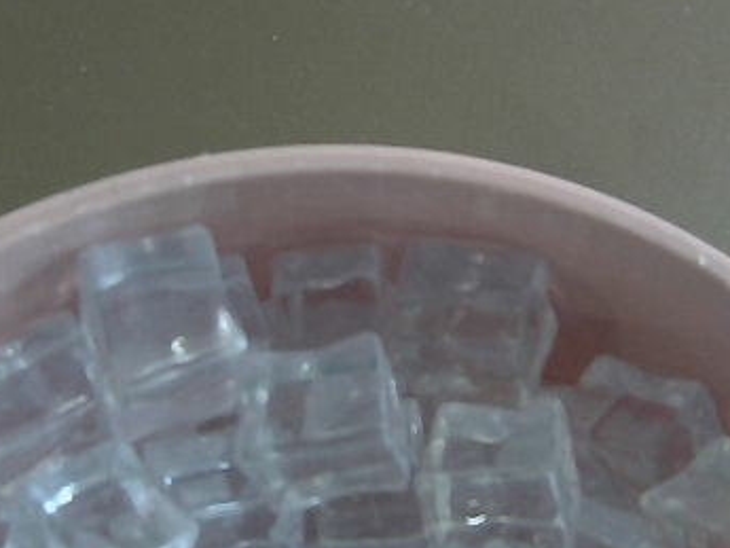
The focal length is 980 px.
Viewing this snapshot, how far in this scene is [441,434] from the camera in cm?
17.0

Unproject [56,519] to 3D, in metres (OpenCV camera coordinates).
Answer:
(-0.048, 0.038, 0.157)

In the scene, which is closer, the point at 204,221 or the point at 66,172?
the point at 204,221

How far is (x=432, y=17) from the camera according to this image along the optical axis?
0.746 ft

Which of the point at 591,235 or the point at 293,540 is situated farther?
the point at 293,540

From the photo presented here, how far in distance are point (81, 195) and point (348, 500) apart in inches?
3.04

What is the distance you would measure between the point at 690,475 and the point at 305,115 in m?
0.115

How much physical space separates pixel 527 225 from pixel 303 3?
0.104m

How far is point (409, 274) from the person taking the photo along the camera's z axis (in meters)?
0.169

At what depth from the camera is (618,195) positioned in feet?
0.764

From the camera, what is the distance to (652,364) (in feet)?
0.577

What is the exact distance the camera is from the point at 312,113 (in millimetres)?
226

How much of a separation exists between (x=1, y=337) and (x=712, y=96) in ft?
0.557

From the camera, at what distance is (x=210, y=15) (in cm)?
22.3

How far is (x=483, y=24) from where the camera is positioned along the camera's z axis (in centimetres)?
22.8

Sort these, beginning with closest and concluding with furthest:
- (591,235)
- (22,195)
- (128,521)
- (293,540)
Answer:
(591,235) < (128,521) < (293,540) < (22,195)

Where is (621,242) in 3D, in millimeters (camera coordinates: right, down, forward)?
(36, -4, 136)

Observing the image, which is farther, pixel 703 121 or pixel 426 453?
pixel 703 121

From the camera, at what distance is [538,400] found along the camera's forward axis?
17.1 centimetres

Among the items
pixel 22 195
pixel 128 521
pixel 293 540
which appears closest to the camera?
pixel 128 521

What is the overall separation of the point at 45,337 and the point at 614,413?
0.100m

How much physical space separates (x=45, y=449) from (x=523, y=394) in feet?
0.258

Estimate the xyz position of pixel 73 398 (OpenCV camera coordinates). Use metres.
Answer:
(-0.047, 0.020, 0.159)
